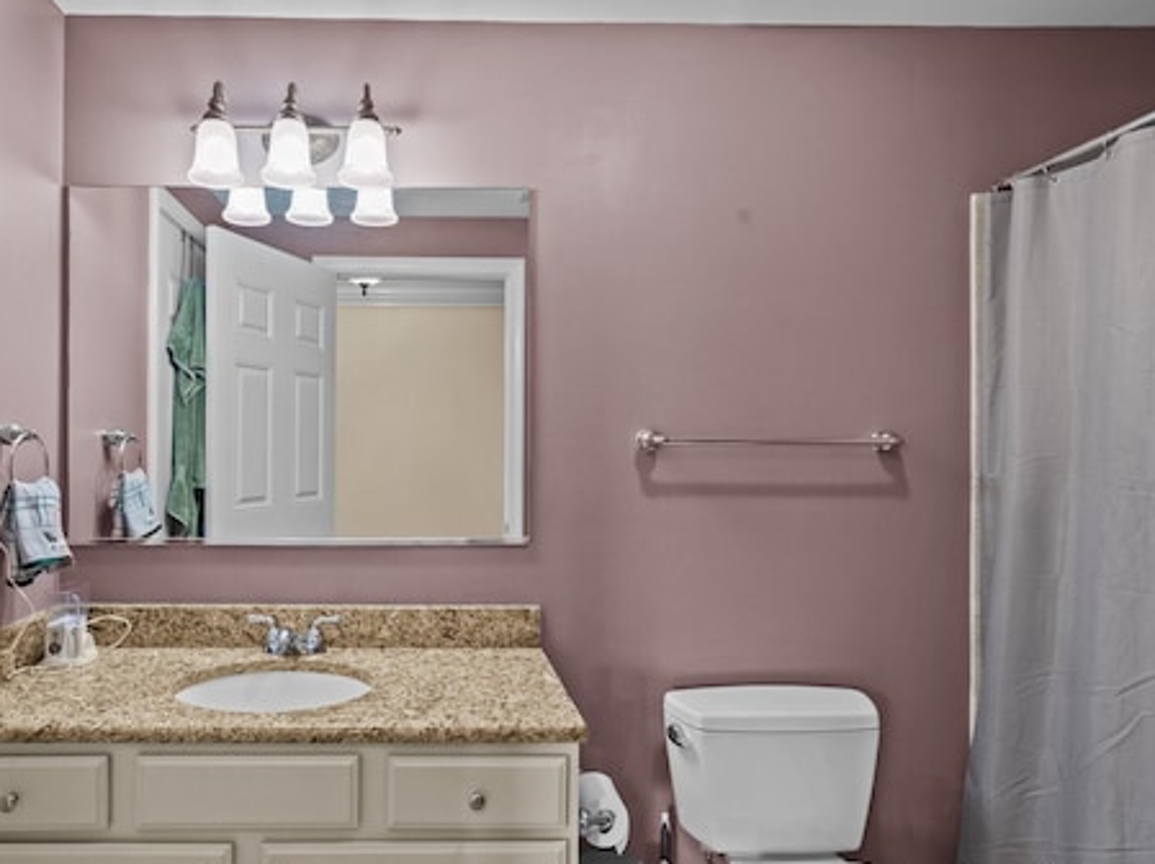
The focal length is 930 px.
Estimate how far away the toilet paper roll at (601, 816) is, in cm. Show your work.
Opposite edges: (604, 772), (604, 850)
Actual size ≈ 16.3 cm
Apparent size = 850 - 772 = 78 px
Depth = focal length × actual size / apparent size = 930 × 16.3 / 78 = 194.3 cm
